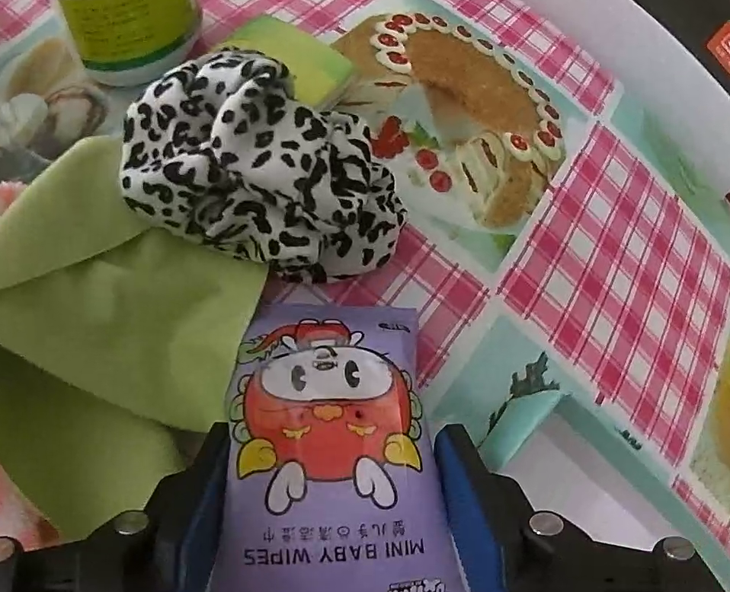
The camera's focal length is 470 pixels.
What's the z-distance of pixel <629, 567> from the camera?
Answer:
Approximately 65 mm
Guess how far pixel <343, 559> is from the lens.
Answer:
Approximately 87 mm
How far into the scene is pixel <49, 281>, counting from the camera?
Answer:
Approximately 88 mm
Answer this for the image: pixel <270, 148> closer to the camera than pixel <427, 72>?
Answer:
Yes
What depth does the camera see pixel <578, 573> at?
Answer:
Approximately 61 mm
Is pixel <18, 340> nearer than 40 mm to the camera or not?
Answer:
No
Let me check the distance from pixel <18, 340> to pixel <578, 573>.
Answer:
Approximately 110 mm
